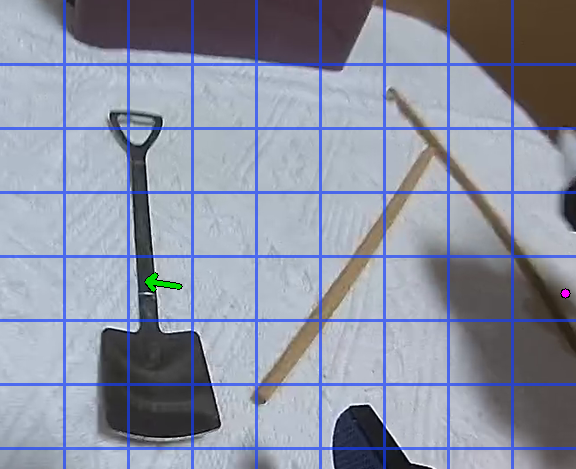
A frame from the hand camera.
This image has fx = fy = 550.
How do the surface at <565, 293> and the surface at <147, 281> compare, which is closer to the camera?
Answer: The surface at <147, 281>.
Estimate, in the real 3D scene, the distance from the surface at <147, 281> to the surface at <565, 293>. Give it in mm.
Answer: 228 mm.
